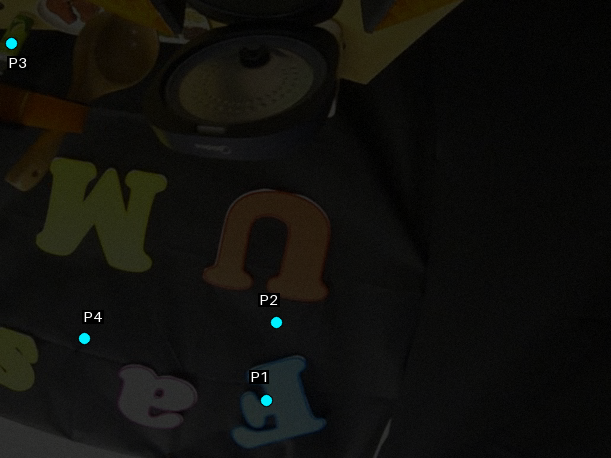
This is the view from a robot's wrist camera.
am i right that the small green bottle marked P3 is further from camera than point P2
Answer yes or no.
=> No
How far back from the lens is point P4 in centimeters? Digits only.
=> 88.5
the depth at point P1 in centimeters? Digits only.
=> 98.7
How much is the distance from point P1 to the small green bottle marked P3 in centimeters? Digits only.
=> 126.2
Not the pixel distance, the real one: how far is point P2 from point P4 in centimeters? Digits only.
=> 53.4
